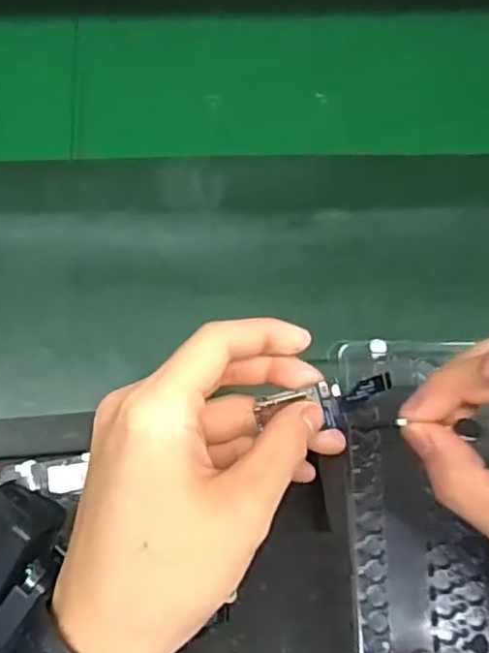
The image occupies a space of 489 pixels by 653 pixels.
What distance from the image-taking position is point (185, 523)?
217mm

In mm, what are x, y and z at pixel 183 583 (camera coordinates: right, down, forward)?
(-23, 88, 218)

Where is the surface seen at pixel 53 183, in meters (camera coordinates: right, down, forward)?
(-0.132, -0.098, 0.393)

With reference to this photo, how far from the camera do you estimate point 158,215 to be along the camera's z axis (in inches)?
15.79

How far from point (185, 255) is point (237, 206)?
0.05 meters

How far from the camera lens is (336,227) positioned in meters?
0.40

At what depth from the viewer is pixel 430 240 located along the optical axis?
0.42m

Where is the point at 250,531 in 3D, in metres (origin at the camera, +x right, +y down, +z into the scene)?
(0.000, 0.073, 0.230)

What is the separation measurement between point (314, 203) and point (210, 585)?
255 millimetres

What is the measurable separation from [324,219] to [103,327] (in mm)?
161

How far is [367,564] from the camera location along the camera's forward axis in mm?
324

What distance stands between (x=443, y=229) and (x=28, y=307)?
27.8 cm

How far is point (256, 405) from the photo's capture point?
10.68 inches

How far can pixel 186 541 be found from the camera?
21.8 cm

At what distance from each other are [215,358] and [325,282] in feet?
0.60

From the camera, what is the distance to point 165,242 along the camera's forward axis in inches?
15.73

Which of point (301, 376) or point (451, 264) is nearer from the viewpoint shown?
point (301, 376)

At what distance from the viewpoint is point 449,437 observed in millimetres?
244

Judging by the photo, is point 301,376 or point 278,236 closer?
point 301,376
